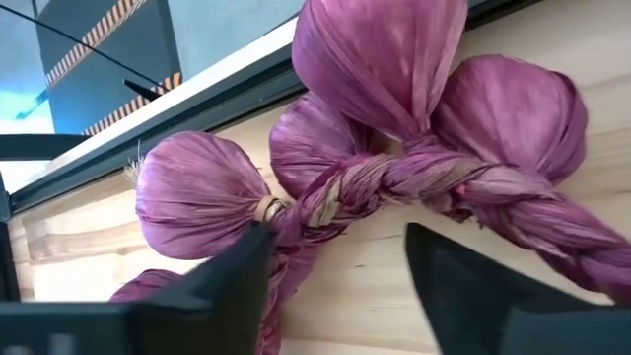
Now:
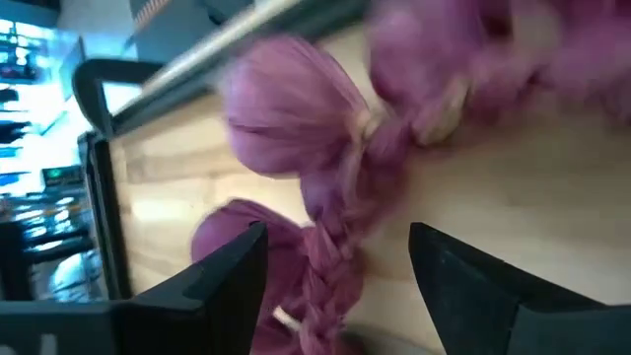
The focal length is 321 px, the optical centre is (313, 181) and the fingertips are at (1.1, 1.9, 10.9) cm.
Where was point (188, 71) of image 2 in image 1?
[93, 152]
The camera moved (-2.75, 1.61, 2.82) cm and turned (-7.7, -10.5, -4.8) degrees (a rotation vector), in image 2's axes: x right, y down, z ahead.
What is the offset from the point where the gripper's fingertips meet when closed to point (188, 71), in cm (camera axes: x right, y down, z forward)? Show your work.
Match in image 1: (93, 152)
Lens distortion: small
With the camera's turn undone = (93, 152) rotated by (7.7, 10.5, 4.8) degrees = (171, 98)
Disparity in y = 98 - 71 = 27 px
Pixels from centre = 98 - 181 = -83 px
Depth = (focal length * move down - pixels from centre * move ahead) / disparity = (321 * 1.61 - (-83) * 2.82) / 27 = (516.81 - (-234.06)) / 27 = 750.87 / 27 = 27.8 cm
Right of the camera = (x - centre x) * depth / focal length = (188 - 313) * 27.8 / 321 = -10.8 cm
Down from the camera = (y - centre y) * depth / focal length = (71 - 181) * 27.8 / 321 = -9.5 cm
Offset = (right, down, depth) - fingertips = (-10.8, -9.5, 27.8) - (1.1, 1.9, 10.9) = (-11.9, -11.4, 16.9) cm
If I closed now, would that point be between the fingertips? no
